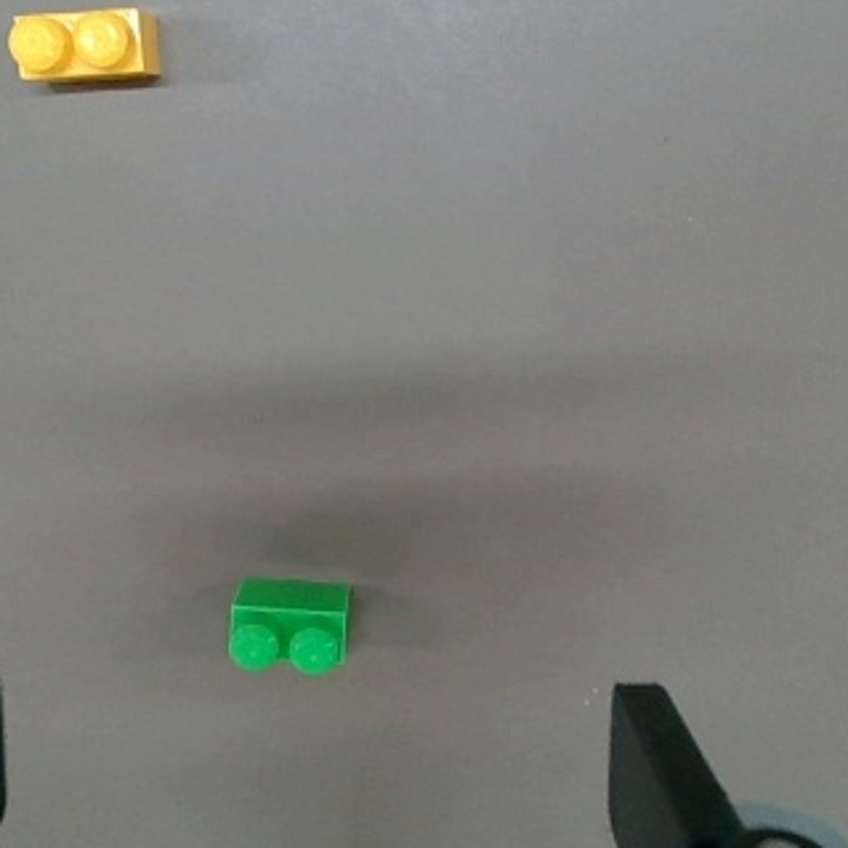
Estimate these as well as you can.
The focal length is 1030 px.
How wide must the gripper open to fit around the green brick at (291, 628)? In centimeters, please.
4.5
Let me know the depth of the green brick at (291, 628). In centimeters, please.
55.4
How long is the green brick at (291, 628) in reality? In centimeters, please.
6.4
